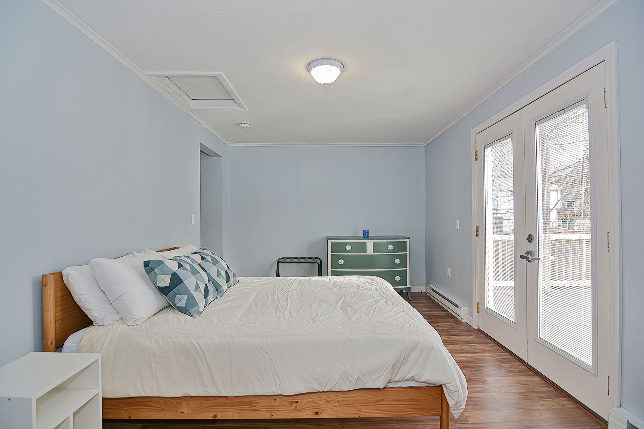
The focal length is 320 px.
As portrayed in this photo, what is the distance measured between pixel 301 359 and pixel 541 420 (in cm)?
152

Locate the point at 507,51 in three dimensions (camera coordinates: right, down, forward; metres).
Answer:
(1.36, -1.20, 2.33)

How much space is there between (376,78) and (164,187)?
85.8 inches

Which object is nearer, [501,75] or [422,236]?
[501,75]

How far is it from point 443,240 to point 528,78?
245cm

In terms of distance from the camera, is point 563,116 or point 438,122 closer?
point 563,116

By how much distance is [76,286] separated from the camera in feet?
5.75

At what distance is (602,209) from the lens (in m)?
1.83

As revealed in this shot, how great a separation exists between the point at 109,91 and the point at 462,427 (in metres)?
3.16

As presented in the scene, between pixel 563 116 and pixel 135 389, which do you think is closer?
pixel 135 389

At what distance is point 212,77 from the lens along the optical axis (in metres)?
2.76

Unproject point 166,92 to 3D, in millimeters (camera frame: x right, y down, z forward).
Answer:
(-1455, -1147, 2971)

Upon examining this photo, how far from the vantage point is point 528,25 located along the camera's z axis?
2016 millimetres

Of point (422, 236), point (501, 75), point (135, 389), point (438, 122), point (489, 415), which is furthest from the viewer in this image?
point (422, 236)

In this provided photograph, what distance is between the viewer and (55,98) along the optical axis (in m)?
1.79

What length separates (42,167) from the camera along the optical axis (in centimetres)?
170

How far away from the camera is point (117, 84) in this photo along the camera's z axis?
2320 millimetres

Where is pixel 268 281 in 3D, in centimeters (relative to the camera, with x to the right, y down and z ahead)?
(-51, 64, 301)

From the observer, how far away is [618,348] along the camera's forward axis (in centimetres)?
173

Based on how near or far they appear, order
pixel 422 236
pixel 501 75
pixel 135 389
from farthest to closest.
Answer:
1. pixel 422 236
2. pixel 501 75
3. pixel 135 389

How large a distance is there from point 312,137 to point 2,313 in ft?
12.9

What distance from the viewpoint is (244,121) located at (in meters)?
3.98

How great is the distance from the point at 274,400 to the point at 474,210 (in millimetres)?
2807
